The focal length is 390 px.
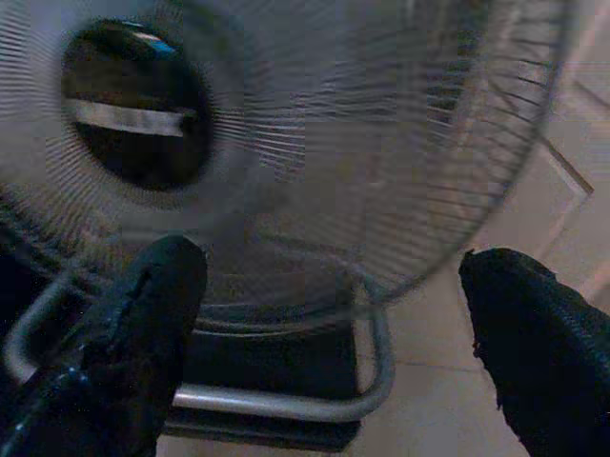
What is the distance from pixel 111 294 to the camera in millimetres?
69

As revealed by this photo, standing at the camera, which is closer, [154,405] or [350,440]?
[154,405]

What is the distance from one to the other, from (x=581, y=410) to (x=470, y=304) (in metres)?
0.033

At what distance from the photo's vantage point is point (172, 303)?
7.7cm

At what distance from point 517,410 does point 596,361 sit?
0.066 feet

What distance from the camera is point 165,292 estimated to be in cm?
7.5

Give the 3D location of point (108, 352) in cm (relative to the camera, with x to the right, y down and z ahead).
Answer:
(-3.1, 2.0, 6.1)

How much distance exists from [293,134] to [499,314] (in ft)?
0.436

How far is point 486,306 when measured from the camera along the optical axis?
8.9 cm

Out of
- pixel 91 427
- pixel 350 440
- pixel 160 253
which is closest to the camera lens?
pixel 91 427

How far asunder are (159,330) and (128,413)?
1.4 cm

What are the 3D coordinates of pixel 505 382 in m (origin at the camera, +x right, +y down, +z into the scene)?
(0.042, 0.033, 0.081)

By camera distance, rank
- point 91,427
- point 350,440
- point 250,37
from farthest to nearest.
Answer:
point 350,440, point 250,37, point 91,427

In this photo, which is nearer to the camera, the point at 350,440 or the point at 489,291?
the point at 489,291

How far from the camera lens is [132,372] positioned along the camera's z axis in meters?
0.064

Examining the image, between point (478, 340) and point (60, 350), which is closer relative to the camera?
point (60, 350)

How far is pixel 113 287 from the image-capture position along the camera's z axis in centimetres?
7.1

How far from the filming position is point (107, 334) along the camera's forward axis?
62 mm

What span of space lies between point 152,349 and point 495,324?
7.2 centimetres

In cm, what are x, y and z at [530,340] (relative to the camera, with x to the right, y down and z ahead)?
(4.4, 2.3, 7.5)

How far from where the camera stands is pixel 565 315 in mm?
68

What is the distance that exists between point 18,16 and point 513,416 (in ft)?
0.760

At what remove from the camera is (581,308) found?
2.69 inches
